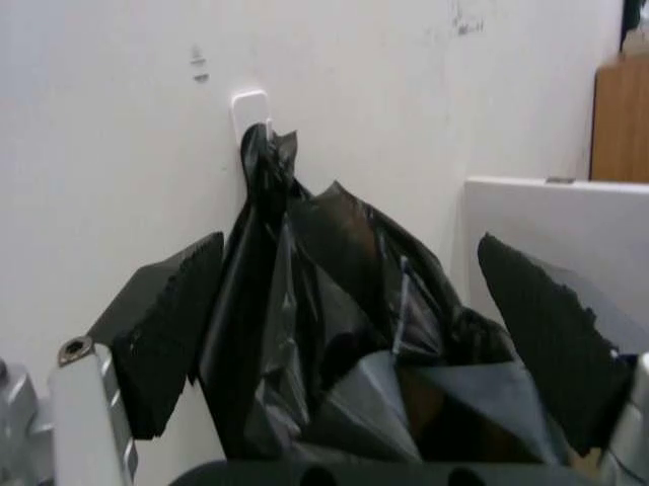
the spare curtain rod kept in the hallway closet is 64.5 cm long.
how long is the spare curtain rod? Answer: 64.5 cm
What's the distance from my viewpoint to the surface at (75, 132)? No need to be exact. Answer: Looks like 30 cm.
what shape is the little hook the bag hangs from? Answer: it looks like a small rectangle with rounded corners.
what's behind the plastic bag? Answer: it's up against a plain white wall with a few dark scuff marks.
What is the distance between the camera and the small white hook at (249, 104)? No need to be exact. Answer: Somewhere near 40 cm.
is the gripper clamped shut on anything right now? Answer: no, its jaws are open
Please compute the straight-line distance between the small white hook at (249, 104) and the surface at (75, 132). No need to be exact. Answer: Around 18 cm, point to point.
